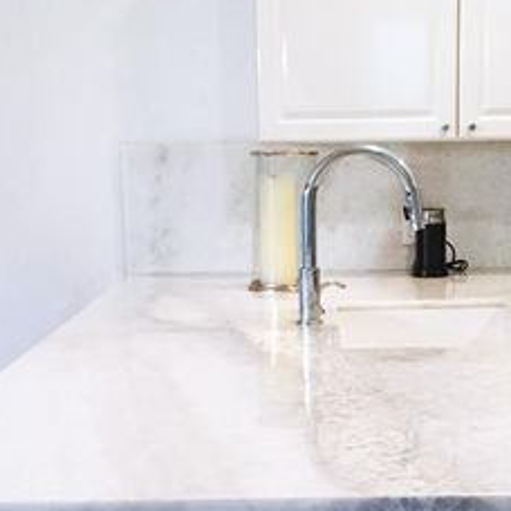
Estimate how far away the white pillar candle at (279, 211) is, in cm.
358.2
